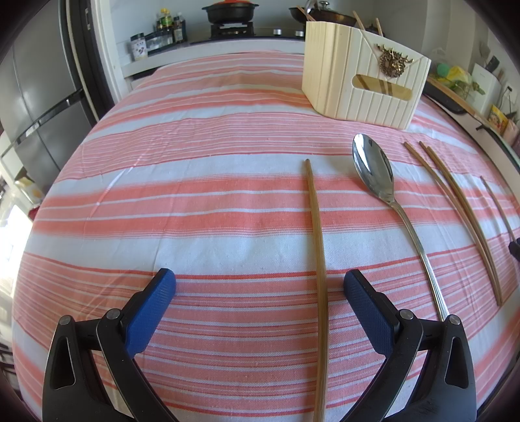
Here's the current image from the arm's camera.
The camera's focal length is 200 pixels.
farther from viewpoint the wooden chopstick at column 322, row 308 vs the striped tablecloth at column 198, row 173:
striped tablecloth
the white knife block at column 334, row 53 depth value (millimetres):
153
